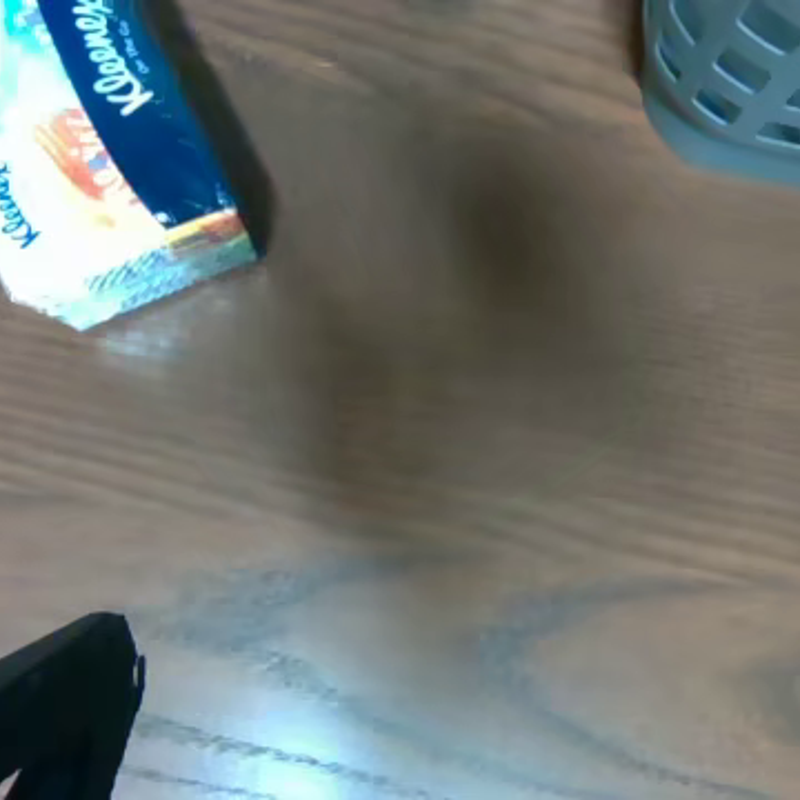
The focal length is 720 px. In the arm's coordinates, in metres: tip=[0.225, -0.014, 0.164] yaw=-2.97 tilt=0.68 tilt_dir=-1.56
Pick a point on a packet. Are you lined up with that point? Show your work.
Packet: at (92, 174)
Going straight down, the gripper lands at: (417, 593)
Offset right in the image ~ -0.108 m
Offset up in the image ~ 0.129 m
Image right, in the arm's axes = (cos(yaw), sin(yaw)) = (cos(-2.97), sin(-2.97)) = (-0.985, -0.171)
Image up, in the arm's axes = (-sin(yaw), cos(yaw)) = (0.171, -0.985)
Move = offset right * image right + offset up * image up = -0.108 * (-0.985, -0.171) + 0.129 * (0.171, -0.985) = (0.128, -0.109) m
Target = tip + move = (0.225, -0.014) + (0.128, -0.109) = (0.353, -0.123) m
Length of the move = sqrt(0.128**2 + (-0.109)**2) = 0.168 m
Lined up (within 0.02 m)? 0.168 >= 0.02, so no
